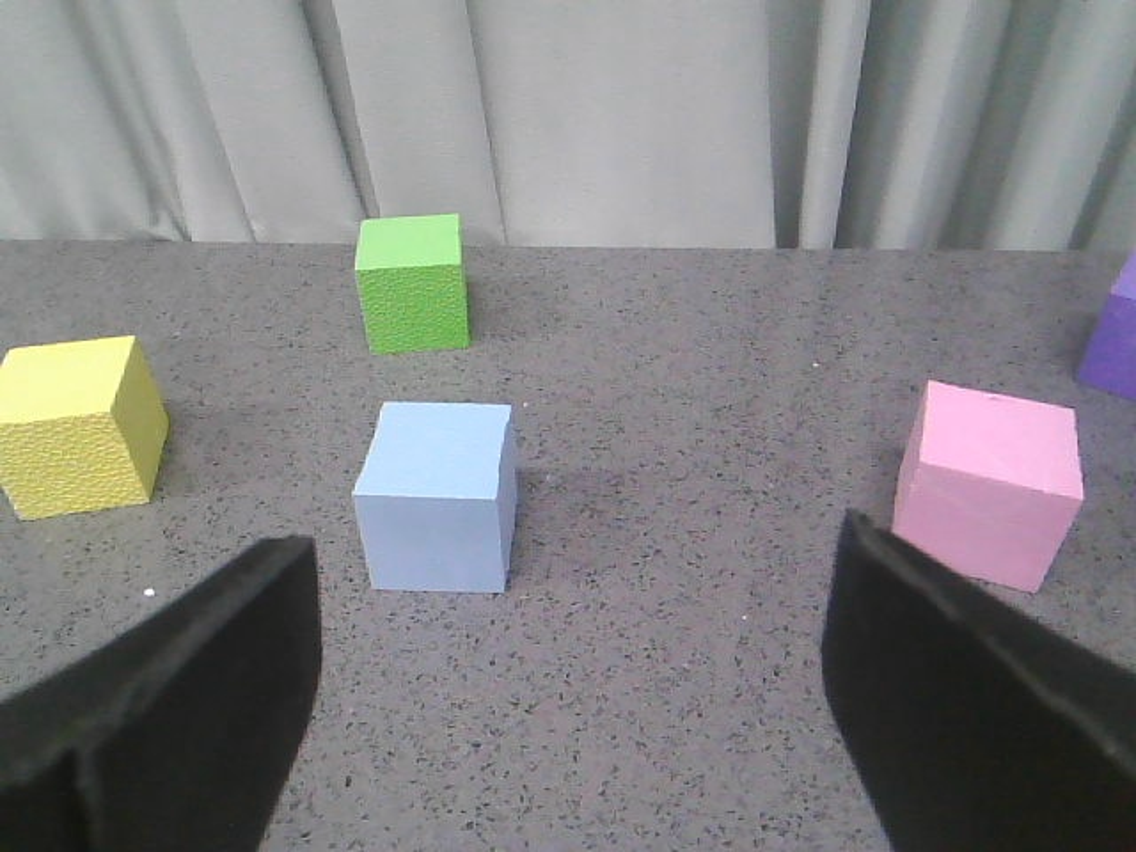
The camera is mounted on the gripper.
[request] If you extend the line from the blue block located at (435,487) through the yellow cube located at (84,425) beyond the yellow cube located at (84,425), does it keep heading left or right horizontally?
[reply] Left.
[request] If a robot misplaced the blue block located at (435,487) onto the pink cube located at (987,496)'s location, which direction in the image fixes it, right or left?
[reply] Left.
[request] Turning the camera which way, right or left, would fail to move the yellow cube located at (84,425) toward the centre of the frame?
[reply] Right.
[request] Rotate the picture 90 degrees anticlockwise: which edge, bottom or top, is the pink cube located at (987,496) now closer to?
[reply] Top.
